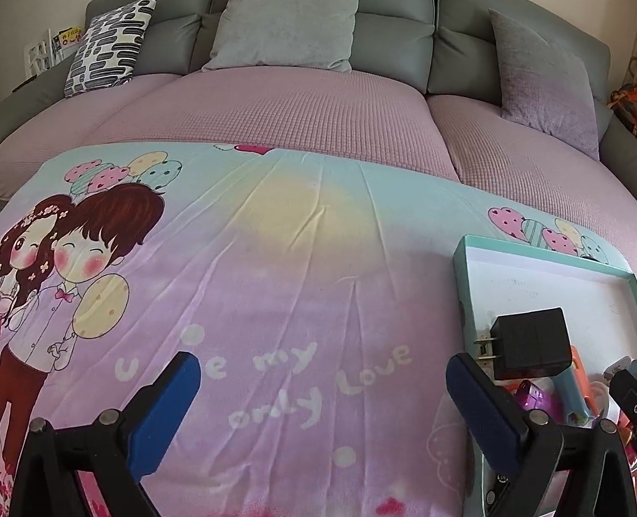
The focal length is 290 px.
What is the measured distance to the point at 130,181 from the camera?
299 millimetres

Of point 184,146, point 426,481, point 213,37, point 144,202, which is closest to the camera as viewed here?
point 426,481

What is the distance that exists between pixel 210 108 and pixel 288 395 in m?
0.495

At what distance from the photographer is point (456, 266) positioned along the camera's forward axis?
24.0cm

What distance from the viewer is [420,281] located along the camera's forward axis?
0.766 feet

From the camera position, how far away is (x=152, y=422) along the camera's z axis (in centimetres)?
6.6

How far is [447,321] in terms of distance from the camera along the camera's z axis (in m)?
0.210

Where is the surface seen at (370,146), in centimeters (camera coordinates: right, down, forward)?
(7.5, -16.5, 40.4)

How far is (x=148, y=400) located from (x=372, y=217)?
0.807 feet

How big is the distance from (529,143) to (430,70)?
0.422 meters

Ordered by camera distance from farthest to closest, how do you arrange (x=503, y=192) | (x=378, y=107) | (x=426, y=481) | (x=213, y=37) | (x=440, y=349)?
(x=213, y=37) > (x=378, y=107) > (x=503, y=192) > (x=440, y=349) > (x=426, y=481)

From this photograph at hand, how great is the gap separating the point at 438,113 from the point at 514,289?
0.589 metres

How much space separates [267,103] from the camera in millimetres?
464

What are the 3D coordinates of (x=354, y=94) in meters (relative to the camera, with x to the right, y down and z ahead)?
(0.072, -0.336, 0.527)

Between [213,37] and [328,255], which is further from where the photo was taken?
[213,37]

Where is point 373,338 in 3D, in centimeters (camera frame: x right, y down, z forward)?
(4.0, 5.7, 20.1)

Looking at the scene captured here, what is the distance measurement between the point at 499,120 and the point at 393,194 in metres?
0.519

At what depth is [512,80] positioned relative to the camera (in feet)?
1.795

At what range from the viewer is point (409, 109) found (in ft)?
1.728

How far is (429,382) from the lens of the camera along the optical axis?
17.9 centimetres

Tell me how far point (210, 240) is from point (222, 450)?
173mm

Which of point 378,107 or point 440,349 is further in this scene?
point 378,107

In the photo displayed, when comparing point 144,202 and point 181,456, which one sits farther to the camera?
point 144,202
